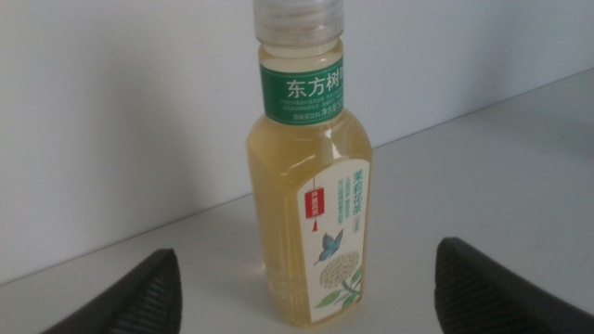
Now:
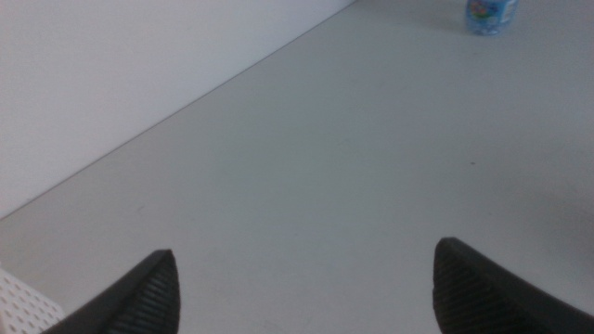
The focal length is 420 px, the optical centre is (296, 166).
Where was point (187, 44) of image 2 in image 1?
[216, 111]
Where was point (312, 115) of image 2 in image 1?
[404, 268]
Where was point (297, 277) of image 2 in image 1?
out of view
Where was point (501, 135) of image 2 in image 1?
out of view
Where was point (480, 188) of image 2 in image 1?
out of view
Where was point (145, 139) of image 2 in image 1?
[105, 252]
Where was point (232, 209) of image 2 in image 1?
out of view
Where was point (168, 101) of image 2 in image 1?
[163, 196]
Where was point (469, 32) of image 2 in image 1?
out of view
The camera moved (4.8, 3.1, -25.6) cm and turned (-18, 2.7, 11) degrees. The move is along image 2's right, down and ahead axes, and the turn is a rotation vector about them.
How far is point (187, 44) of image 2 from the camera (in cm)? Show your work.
In image 1: (216, 111)
Lens distortion: small
Corrected for the turn = (216, 111) rotated by (18, -2.7, -11) degrees = (163, -14)
Parallax in y = -14 - 44 = -58 px
Pixels from centre = -14 - 166 = -180 px
Depth = (focal length · move down - pixels from centre · move ahead) / parallax = (420 · 3.1 - (-180) · (-25.6)) / (-58) = (1302 - 4608) / (-58) = -3306 / (-58) = 57.0 cm
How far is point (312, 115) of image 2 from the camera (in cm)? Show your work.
In image 1: (404, 268)
Lens distortion: small
Corrected for the turn = (404, 268) rotated by (18, -2.7, -11) degrees = (386, 115)
Parallax in x = 386 - 312 = 74 px
Pixels from centre = 386 - 296 = 90 px
Depth = (focal length · move right - pixels from centre · move ahead) / parallax = (420 · 4.8 - 90 · (-25.6)) / 74 = (2016 - (-2304)) / 74 = 4320 / 74 = 58.4 cm
